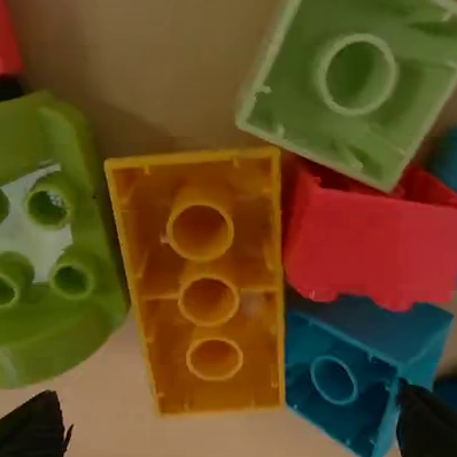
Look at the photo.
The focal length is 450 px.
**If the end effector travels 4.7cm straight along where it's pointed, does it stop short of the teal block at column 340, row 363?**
no

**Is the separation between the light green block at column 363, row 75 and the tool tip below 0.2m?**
yes

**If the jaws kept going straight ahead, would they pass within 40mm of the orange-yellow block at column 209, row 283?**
yes

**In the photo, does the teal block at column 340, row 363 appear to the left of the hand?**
no

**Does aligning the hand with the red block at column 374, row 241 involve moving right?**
yes

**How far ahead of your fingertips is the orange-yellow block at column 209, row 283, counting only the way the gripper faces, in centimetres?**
2.0cm

